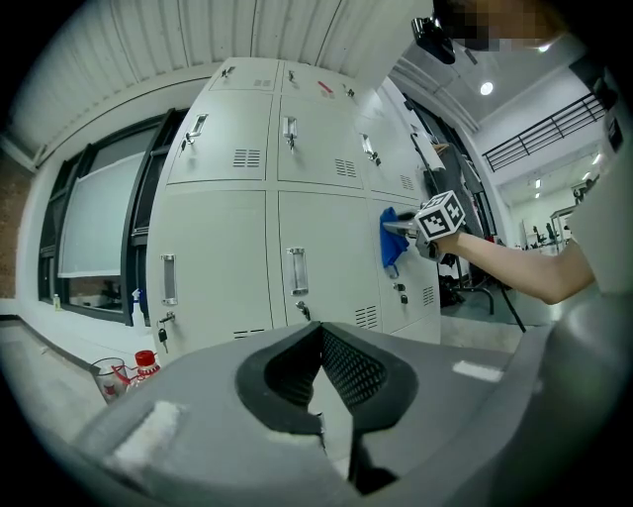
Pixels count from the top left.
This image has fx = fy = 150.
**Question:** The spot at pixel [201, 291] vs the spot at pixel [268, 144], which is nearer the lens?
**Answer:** The spot at pixel [201, 291]

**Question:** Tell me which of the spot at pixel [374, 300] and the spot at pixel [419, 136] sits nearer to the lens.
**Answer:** The spot at pixel [374, 300]

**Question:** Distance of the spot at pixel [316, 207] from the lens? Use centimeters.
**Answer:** Roughly 37.2 centimetres

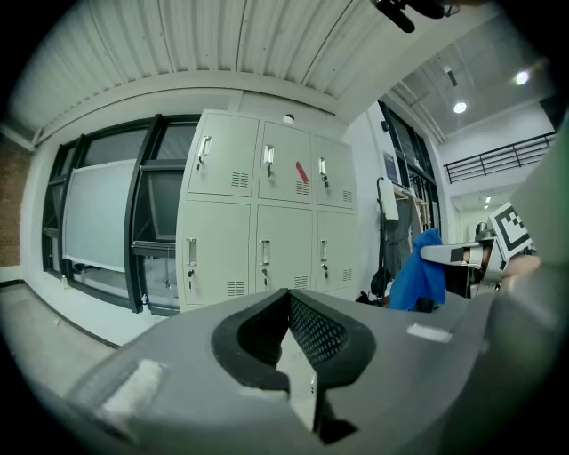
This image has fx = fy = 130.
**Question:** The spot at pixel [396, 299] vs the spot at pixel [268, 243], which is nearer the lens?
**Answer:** The spot at pixel [396, 299]

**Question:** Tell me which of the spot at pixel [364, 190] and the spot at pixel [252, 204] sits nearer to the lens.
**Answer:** The spot at pixel [252, 204]

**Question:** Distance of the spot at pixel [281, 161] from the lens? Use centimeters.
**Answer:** Roughly 58.7 centimetres

